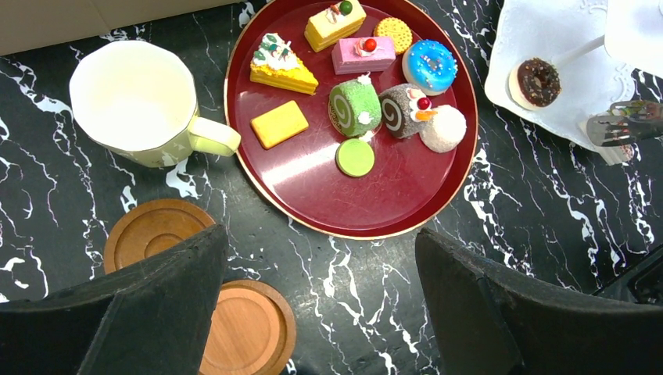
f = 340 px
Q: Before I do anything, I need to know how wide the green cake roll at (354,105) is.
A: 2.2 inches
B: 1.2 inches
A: A
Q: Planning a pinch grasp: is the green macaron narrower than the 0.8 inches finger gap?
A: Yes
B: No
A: B
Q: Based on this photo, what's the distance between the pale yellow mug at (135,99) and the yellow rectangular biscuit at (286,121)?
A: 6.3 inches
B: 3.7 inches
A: A
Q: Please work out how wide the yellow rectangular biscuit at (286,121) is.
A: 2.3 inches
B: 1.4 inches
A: B
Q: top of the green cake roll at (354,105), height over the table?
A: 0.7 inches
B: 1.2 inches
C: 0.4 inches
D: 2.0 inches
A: D
